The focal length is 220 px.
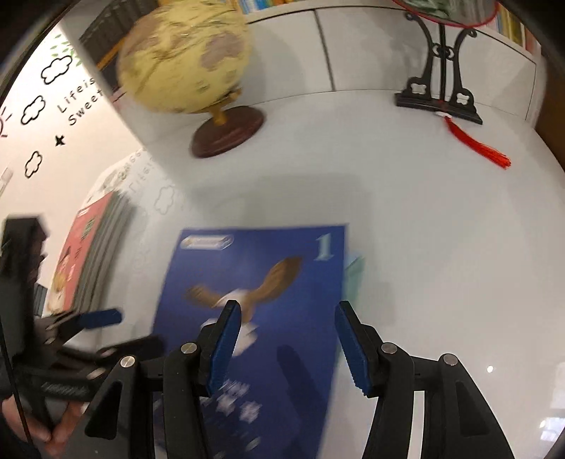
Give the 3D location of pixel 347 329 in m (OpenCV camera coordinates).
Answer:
(0.028, 0.036, 0.091)

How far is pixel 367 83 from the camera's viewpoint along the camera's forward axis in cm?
28.7

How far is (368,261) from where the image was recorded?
0.525 feet

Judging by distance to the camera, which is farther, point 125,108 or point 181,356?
point 125,108

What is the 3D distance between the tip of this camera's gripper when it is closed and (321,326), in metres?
0.027

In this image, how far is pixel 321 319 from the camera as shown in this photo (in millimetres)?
138

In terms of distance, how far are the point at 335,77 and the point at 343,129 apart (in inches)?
6.14

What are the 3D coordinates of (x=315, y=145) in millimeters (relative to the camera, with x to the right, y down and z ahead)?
(36, -127, 242)

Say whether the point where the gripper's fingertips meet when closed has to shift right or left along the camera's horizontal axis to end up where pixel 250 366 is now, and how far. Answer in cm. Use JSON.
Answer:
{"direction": "left", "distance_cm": 2.5}

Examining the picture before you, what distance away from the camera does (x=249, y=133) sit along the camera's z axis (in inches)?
11.25

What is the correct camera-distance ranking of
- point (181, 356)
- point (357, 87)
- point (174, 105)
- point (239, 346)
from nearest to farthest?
point (181, 356), point (239, 346), point (174, 105), point (357, 87)

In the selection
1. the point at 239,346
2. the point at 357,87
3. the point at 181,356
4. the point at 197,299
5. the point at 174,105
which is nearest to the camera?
the point at 181,356

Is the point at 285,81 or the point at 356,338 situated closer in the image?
the point at 356,338

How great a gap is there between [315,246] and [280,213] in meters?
0.059

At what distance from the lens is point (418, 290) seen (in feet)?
0.453

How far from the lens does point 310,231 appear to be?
17.3 centimetres

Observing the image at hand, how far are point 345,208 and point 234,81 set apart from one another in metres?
0.221

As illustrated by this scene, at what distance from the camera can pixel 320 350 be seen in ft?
0.423

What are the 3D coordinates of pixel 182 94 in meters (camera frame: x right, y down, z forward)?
(-0.120, -0.182, 0.183)

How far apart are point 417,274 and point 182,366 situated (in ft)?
0.528

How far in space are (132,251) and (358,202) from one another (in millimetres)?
291

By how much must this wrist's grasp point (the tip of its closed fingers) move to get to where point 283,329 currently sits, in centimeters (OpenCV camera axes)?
(-0.3, 1.8, 1.2)

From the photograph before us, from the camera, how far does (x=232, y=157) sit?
0.276 m

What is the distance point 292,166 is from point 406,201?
0.422ft

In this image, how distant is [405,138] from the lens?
0.213 m

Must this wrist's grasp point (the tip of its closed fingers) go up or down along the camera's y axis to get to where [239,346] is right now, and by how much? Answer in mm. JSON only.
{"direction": "down", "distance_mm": 33}
